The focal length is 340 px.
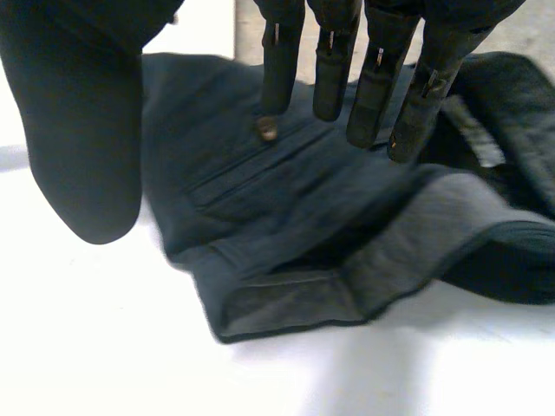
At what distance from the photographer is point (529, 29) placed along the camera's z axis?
0.549m

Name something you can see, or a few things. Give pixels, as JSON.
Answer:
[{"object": "waistband", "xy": [348, 286]}, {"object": "small round brownish button", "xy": [266, 129]}]

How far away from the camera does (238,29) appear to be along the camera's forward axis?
3.012ft

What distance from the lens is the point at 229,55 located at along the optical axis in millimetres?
936
